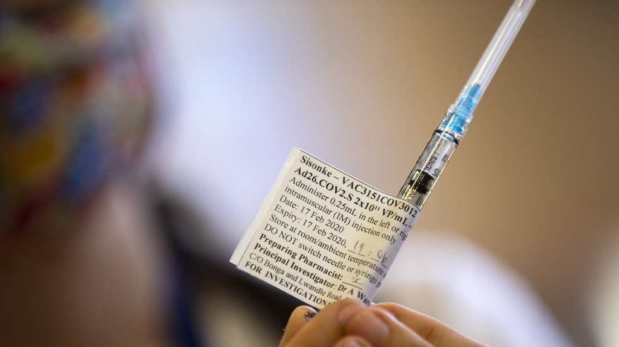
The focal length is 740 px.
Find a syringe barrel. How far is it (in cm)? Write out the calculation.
Location: (428, 168)
Edges: (410, 201), (446, 115)
Apparent size = √((446 - 410)² + (201 - 115)²) = 93 px
True size ≈ 2.5 cm
Depth = focal length × true size / apparent size = 740 × 2.5 / 93 = 19.9 cm
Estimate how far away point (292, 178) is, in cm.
19.6
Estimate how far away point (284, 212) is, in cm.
19.4
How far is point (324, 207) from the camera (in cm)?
19.5
